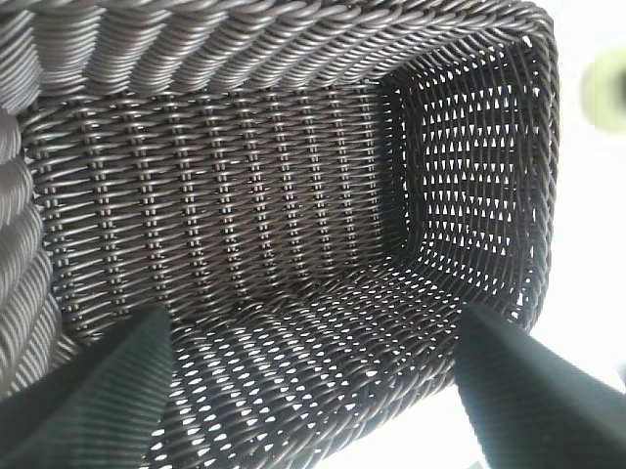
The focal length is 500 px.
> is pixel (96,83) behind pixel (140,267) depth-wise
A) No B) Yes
A)
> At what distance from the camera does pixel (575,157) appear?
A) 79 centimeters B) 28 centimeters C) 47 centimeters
C)
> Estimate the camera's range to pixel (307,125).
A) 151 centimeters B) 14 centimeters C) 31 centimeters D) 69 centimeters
C)
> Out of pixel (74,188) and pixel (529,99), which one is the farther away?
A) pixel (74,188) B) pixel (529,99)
B)
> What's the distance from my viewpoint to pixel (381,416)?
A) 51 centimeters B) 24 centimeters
B)
